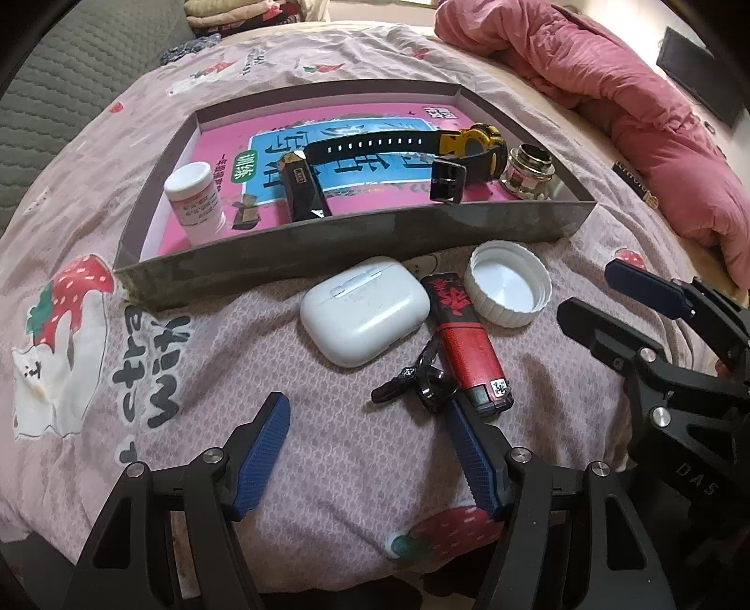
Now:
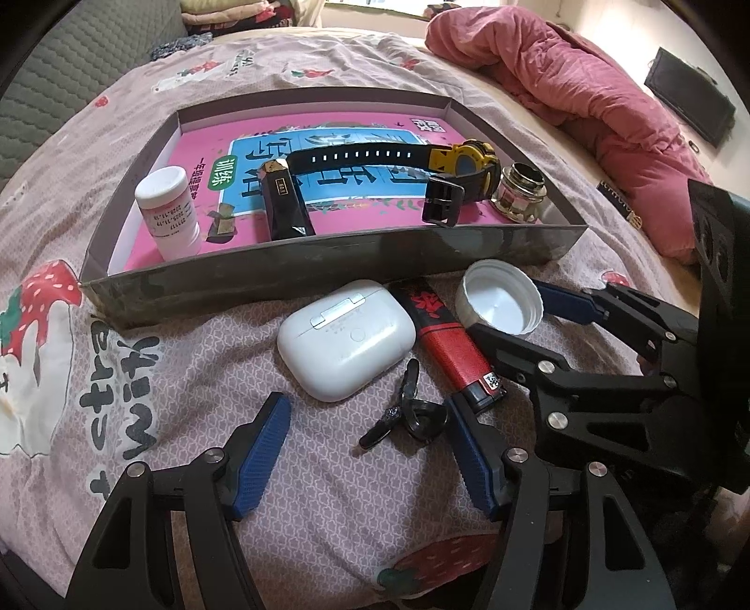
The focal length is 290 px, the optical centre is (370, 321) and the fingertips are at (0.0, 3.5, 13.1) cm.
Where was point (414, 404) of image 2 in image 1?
[429, 370]
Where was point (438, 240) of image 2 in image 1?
[446, 217]
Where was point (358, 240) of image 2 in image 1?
[372, 219]
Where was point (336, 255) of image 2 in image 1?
[353, 234]
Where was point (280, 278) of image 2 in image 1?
[301, 257]
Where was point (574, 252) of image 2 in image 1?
[586, 229]
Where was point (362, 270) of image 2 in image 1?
[378, 247]
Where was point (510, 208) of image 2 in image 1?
[520, 187]
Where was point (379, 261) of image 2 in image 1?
[394, 238]
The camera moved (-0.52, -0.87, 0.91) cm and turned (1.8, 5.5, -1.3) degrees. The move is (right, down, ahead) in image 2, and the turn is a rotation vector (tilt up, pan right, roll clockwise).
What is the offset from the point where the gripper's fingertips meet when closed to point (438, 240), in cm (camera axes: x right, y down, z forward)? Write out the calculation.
In image 1: (446, 217)
Lens distortion: too large to triangulate
Estimated depth ≈ 12.9 cm
Right of the camera ≈ 3.2 cm
Down from the camera ≈ -3.8 cm
From the fingertips = (right, down, depth) - fingertips = (3.2, -3.8, 12.9) - (0.0, 3.5, 13.1) = (3.2, -7.3, -0.2) cm
Would the fingertips close on that exact spot? no
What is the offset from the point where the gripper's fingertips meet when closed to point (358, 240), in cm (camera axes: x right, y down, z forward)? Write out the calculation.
In image 1: (372, 219)
Lens distortion: small
With the camera's turn undone = (372, 219) rotated by (-1.8, -5.5, 1.3) degrees = (346, 229)
Shift in x = 346 - 358 = -12 px
Pixels from centre = 346 - 370 = -24 px
Depth = (focal length * move right - pixels from centre * move ahead) / shift = (290 * (-0.52) - (-24) * 0.91) / (-12) = (-150.8 - (-21.84)) / (-12) = -128.96 / (-12) = 10.7 cm
Right of the camera = (x - centre x) * depth / focal length = (358 - 370) * 10.7 / 290 = -0.4 cm
Down from the camera = (y - centre y) * depth / focal length = (240 - 321) * 10.7 / 290 = -3.0 cm
From the fingertips = (right, down, depth) - fingertips = (-0.4, -3.0, 10.7) - (0.0, 3.5, 13.1) = (-0.4, -6.5, -2.4) cm
Would the fingertips close on that exact spot? no
